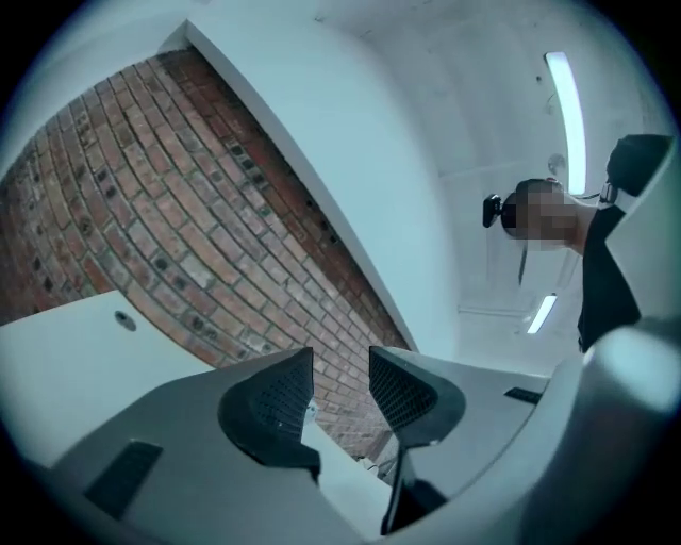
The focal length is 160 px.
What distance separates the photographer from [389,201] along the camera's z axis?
2.463 feet

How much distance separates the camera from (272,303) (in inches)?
20.72

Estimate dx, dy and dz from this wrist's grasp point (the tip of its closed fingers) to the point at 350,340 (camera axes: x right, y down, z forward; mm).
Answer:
(49, 300, 681)

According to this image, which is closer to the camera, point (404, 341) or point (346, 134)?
point (346, 134)

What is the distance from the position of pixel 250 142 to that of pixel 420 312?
134.9cm

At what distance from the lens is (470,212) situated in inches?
59.72

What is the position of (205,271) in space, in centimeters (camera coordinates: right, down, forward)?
(-38.1, 0.1, 38.4)

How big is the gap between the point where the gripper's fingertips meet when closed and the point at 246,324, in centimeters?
48.3

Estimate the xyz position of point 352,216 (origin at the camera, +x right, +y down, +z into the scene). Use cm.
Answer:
(4.9, -20.4, 57.9)

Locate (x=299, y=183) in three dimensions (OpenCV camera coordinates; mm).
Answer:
(-157, -346, 578)

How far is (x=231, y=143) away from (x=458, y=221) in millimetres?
2262

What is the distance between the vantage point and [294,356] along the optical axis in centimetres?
8.1

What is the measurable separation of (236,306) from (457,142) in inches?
81.95

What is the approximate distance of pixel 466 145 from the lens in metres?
1.059

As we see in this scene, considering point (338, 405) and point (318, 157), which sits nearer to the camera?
point (318, 157)

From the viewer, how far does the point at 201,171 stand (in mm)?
349

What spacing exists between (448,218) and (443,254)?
52.5cm

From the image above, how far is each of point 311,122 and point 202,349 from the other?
0.812 m

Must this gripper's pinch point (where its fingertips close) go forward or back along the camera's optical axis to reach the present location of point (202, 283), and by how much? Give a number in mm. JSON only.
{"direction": "forward", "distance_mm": 268}

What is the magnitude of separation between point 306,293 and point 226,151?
0.582m

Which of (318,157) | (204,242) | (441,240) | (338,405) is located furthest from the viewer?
(441,240)

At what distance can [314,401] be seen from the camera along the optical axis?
0.633 meters

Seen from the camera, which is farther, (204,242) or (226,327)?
(226,327)

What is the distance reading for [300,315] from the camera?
1.972ft

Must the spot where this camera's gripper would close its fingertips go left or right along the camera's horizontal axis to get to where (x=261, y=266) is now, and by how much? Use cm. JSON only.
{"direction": "left", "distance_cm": 26.4}

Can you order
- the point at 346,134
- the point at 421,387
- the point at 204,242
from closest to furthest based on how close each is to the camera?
the point at 421,387
the point at 204,242
the point at 346,134

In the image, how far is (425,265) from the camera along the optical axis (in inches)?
43.19
